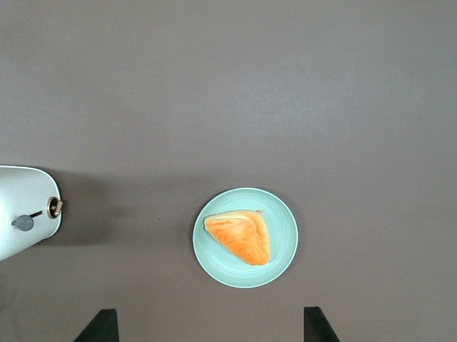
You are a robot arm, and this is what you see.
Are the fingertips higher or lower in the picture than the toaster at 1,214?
In the picture, the fingertips appear lower than the toaster at 1,214.
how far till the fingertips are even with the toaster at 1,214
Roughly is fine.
Around 0.29 metres to go.
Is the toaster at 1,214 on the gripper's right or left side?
Left, judging by the image.
